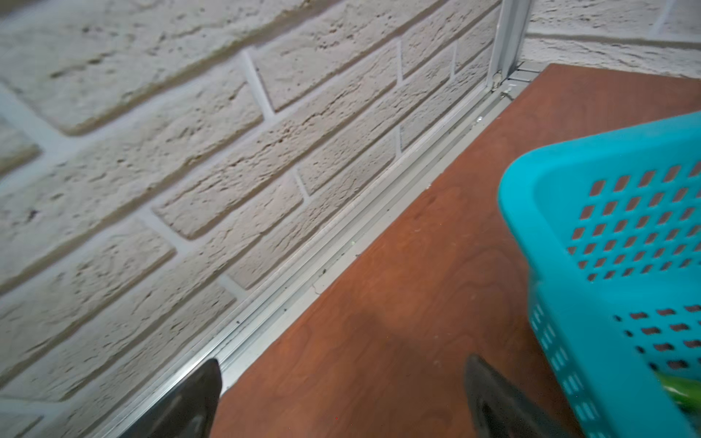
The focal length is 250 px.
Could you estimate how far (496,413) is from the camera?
75mm

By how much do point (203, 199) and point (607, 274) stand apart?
0.287 m

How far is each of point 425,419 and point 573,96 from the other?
1.223ft

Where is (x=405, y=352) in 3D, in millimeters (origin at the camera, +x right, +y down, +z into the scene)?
(43, 85, 175)

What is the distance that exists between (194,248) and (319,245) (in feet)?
0.418

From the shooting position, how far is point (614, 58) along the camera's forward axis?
0.330m

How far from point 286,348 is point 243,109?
172 mm

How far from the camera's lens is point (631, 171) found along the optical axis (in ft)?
0.385

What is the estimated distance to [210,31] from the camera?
145 millimetres

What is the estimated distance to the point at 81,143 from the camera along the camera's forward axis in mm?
131

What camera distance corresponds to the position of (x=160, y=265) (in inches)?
7.36

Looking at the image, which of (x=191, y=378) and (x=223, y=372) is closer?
(x=191, y=378)

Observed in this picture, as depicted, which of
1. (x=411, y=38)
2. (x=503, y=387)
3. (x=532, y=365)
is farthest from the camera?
(x=411, y=38)

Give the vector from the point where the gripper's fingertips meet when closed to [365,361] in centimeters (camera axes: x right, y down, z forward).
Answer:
(1.4, 4.2, 8.2)

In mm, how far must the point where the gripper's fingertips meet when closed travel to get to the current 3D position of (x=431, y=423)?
97

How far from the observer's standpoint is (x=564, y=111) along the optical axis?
0.284m

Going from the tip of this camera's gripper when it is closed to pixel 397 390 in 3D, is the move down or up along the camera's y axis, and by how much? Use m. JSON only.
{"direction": "down", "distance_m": 0.052}

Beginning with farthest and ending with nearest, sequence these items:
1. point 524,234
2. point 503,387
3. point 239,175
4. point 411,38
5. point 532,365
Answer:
1. point 411,38
2. point 239,175
3. point 532,365
4. point 524,234
5. point 503,387

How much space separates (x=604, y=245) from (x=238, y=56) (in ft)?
0.826

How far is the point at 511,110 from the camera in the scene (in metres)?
0.306

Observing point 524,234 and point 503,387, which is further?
point 524,234

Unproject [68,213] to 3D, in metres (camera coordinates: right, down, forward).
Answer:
(-0.158, -0.006, 0.139)

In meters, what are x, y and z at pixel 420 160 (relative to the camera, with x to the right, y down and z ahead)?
(0.102, -0.082, 0.337)

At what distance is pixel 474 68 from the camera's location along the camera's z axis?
36.2 cm

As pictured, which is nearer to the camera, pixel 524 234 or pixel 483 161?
pixel 524 234

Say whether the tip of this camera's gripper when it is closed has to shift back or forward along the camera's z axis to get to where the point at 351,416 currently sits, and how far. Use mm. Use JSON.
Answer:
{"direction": "forward", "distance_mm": 65}

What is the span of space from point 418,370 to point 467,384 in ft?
0.269
